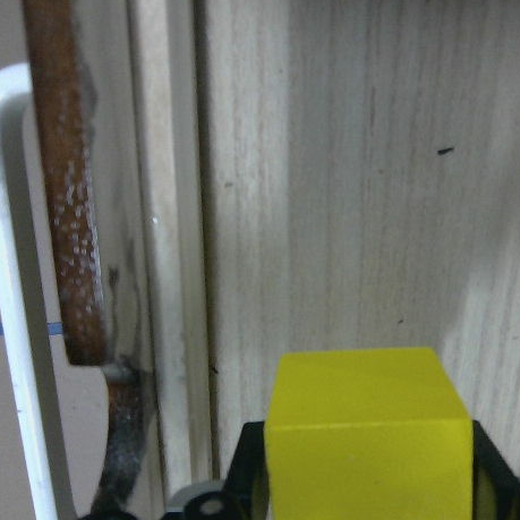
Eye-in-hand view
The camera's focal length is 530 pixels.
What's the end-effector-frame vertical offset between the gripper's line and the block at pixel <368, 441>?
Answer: 1.8 cm up
